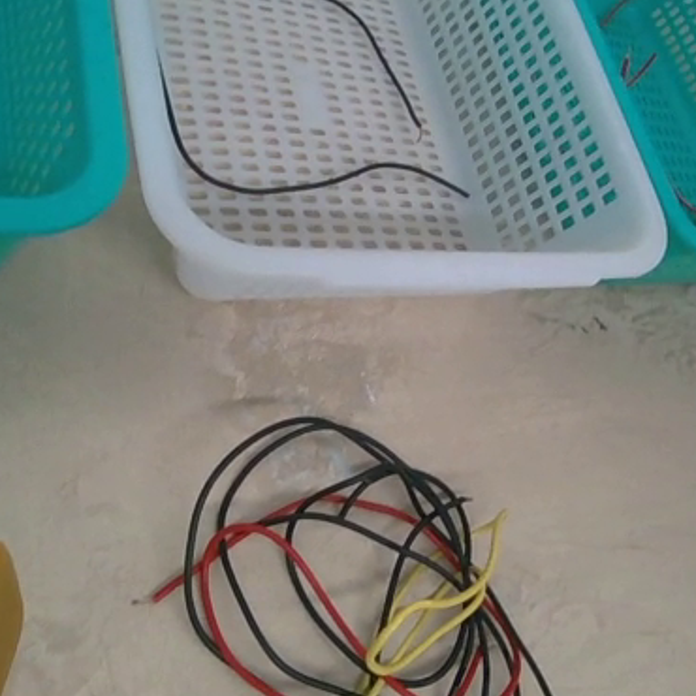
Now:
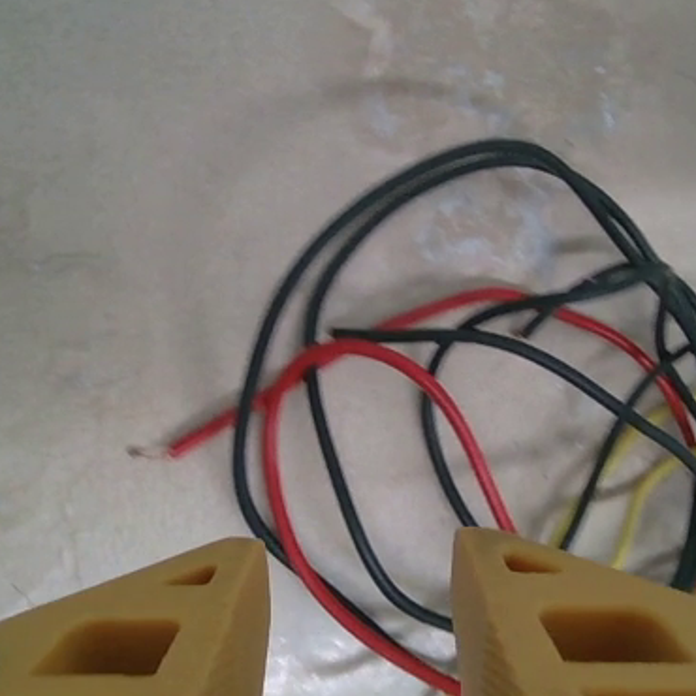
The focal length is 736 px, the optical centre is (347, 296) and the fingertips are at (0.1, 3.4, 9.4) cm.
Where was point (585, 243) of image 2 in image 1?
[369, 464]
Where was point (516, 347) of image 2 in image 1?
[333, 519]
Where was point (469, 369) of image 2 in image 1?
[313, 541]
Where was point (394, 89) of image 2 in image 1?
[250, 403]
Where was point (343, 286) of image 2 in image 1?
[235, 504]
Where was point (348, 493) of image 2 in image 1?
[251, 613]
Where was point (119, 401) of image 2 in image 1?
[126, 576]
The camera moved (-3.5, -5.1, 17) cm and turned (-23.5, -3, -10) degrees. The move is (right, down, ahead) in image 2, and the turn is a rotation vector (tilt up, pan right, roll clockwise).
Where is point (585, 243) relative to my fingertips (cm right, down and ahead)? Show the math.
Same point in image 1: (369, 464)
Lens distortion: small
With the camera's turn undone = (369, 464) rotated by (23.5, 3, 10) degrees = (405, 164)
Disparity in x = 405 - 585 = -180 px
Pixels from centre = 405 - 347 = 58 px
Depth = (focal length * move right - pixels from centre * move ahead) / disparity = (736 * (-3.5) - 58 * 17) / (-180) = (-2576 - 986) / (-180) = -3562 / (-180) = 19.8 cm
Right of the camera = (x - centre x) * depth / focal length = (585 - 347) * 19.8 / 736 = 6.4 cm
Down from the camera = (y - centre y) * depth / focal length = (243 - 296) * 19.8 / 736 = -1.4 cm
From the fingertips = (right, down, depth) - fingertips = (6.4, -1.4, 19.8) - (0.1, 3.4, 9.4) = (6.3, -4.8, 10.4) cm
If I closed now, would that point be between the fingertips? no
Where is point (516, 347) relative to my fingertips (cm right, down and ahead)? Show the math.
Same point in image 1: (333, 519)
Lens distortion: small
With the camera's turn undone = (333, 519) rotated by (23.5, 3, 10) degrees = (361, 209)
Disparity in x = 361 - 516 = -155 px
Pixels from centre = 361 - 347 = 14 px
Depth = (focal length * move right - pixels from centre * move ahead) / disparity = (736 * (-3.5) - 14 * 17) / (-155) = (-2576 - 238) / (-155) = -2814 / (-155) = 18.2 cm
Right of the camera = (x - centre x) * depth / focal length = (516 - 347) * 18.2 / 736 = 4.2 cm
Down from the camera = (y - centre y) * depth / focal length = (347 - 296) * 18.2 / 736 = 1.3 cm
From the fingertips = (right, down, depth) - fingertips = (4.2, 1.3, 18.2) - (0.1, 3.4, 9.4) = (4.1, -2.1, 8.8) cm
If I closed now, would that point be between the fingertips? no
